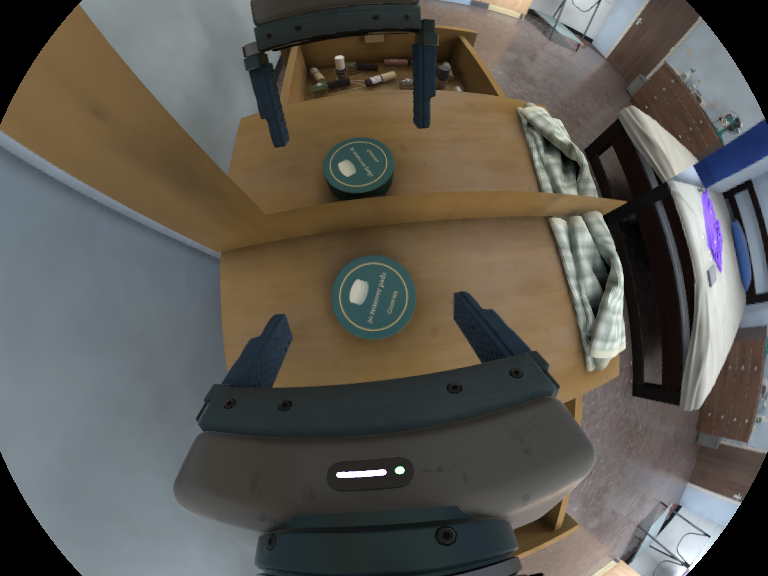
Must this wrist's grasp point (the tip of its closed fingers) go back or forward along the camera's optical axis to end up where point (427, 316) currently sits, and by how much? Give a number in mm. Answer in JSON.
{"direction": "forward", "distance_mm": 53}

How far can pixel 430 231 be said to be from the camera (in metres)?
0.226

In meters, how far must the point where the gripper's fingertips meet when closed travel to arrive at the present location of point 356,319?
0.030

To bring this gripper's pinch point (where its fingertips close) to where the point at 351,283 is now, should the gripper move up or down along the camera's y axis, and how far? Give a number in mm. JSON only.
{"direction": "up", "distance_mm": 22}

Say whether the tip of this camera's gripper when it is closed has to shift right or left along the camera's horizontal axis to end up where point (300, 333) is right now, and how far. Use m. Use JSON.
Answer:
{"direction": "left", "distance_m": 0.065}

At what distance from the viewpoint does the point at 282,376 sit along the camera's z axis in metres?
0.206

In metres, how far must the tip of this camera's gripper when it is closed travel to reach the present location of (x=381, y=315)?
0.028

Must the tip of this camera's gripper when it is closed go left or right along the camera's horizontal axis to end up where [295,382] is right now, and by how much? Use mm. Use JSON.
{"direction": "left", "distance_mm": 71}

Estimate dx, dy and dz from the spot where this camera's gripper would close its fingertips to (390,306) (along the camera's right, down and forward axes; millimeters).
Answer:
(14, -5, 28)

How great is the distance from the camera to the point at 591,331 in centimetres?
20.3

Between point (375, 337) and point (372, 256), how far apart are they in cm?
6.3

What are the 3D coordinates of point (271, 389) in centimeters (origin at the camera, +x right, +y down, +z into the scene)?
(-3.7, 3.3, 7.2)

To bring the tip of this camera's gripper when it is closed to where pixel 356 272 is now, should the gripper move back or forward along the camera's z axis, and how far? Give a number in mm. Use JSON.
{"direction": "forward", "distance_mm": 31}

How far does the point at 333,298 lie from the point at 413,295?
6.2 cm

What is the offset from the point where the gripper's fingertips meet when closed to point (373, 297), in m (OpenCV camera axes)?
(0.001, -0.012, 0.029)

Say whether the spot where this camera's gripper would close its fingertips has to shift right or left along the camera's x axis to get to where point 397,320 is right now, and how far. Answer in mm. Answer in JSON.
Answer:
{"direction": "right", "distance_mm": 19}

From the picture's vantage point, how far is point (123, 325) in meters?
0.358

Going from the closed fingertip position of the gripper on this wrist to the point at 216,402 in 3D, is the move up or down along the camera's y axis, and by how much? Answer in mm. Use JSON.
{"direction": "down", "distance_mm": 20}

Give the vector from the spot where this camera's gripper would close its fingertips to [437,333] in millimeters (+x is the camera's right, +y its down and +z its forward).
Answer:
(55, 21, 51)

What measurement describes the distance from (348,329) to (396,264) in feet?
0.204
